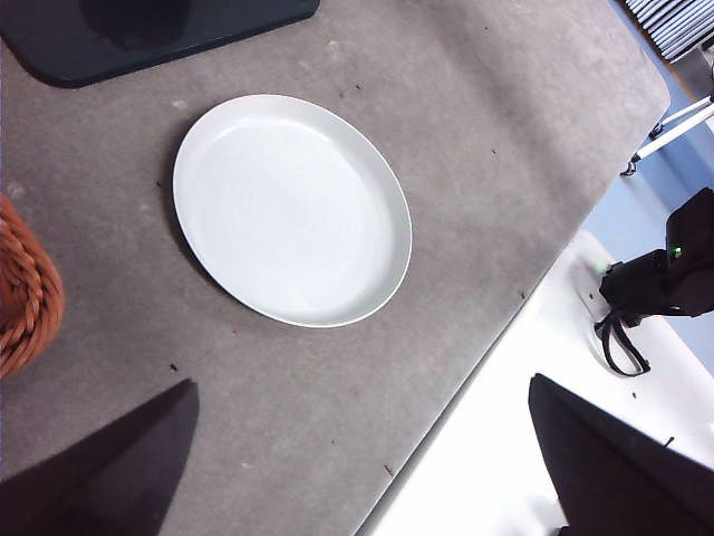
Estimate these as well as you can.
Q: From the camera's view, to reach the wicker basket at column 30, row 284, which way must the plate at column 293, row 211 travel horizontally?
A: Left
Q: Does a forward translation of 20cm carry the gripper's fingertips past the point level with the wicker basket at column 30, row 284?
A: Yep
Q: Does the plate at column 293, row 211 have to move farther from or closer to the camera to get to the wicker basket at column 30, row 284?
A: Closer
